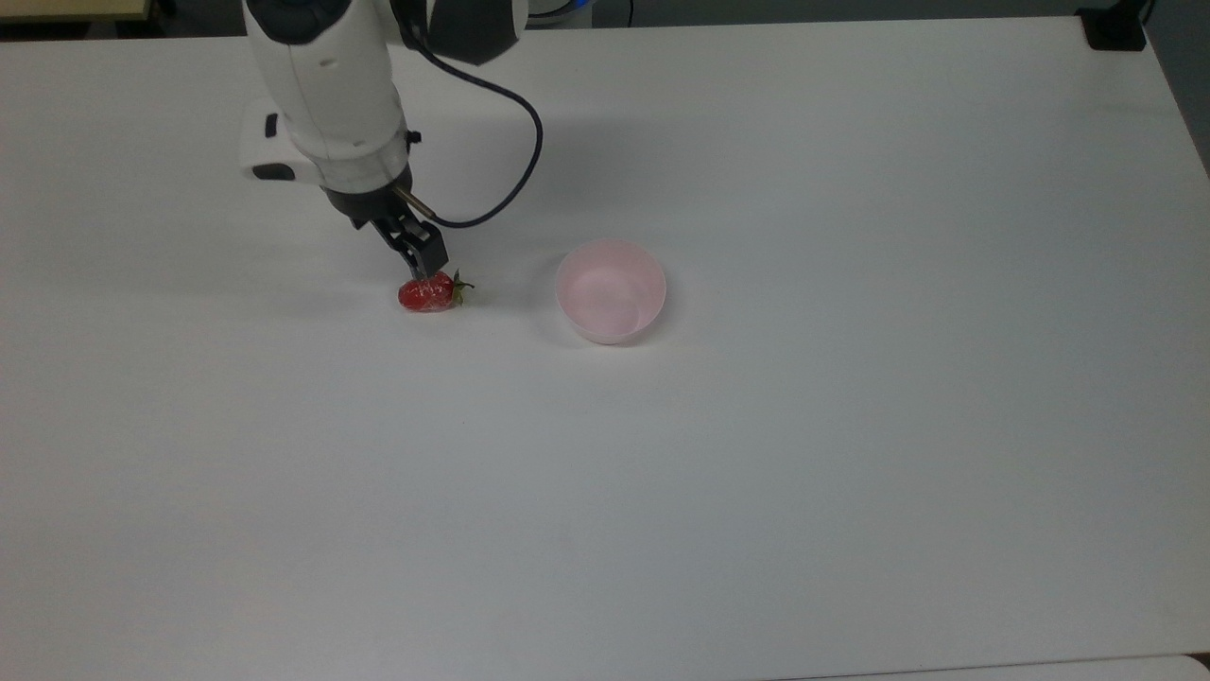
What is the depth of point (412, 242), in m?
0.733
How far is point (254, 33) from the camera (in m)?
0.527
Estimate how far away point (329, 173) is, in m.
0.644
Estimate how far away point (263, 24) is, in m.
0.520
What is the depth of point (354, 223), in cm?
84.3
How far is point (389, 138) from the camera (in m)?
0.635
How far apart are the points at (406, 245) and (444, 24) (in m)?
0.235
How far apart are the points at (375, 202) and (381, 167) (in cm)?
5.4
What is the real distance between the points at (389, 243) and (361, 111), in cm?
19.8
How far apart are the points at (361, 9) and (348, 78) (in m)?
0.045
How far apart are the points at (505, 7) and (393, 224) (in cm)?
22.8
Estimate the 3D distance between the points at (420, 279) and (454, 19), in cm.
29.7
